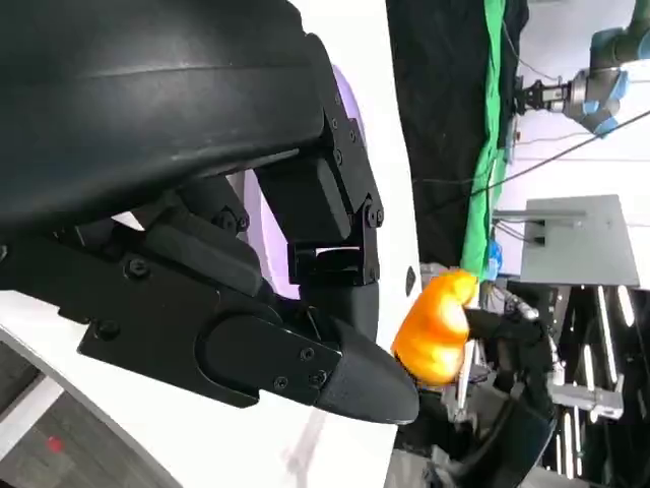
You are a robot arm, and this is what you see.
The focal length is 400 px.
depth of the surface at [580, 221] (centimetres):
123.4
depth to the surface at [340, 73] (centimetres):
34.1
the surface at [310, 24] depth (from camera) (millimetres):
323
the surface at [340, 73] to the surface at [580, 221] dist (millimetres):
1180
